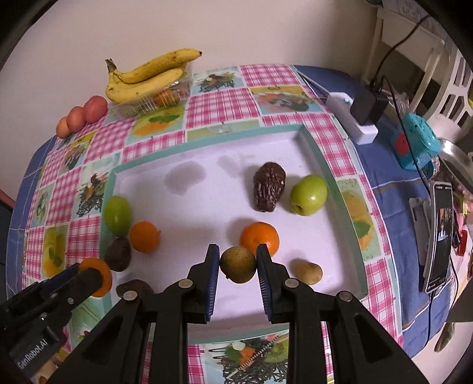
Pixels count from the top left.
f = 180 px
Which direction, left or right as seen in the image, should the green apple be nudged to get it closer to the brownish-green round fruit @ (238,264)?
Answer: Right.
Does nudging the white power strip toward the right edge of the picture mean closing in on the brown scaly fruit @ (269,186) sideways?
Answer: No.
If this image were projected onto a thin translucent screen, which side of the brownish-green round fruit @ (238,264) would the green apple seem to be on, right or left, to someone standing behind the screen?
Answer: Right.
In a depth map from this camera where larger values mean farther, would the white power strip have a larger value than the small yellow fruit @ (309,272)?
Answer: Yes.
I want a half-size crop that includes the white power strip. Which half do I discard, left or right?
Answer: Left.
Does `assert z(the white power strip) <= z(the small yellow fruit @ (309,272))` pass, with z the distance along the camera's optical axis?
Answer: No.
